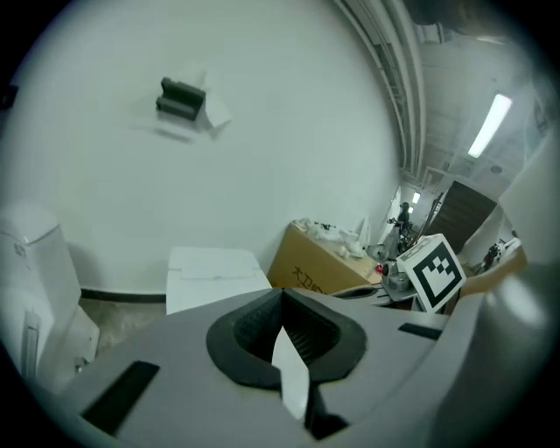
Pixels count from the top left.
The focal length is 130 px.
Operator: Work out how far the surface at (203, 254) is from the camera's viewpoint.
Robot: ~52.7 centimetres
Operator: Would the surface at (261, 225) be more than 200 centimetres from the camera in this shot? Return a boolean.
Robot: false
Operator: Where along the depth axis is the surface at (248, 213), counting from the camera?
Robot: ~74.5 centimetres
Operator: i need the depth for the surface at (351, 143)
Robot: ~101.0 centimetres
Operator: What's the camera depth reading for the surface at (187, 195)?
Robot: ~51.2 centimetres
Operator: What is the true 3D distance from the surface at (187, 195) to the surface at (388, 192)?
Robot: ~342.4 centimetres
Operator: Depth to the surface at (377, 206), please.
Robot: ~218.8 centimetres
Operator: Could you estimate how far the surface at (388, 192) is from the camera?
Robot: ~242.7 centimetres
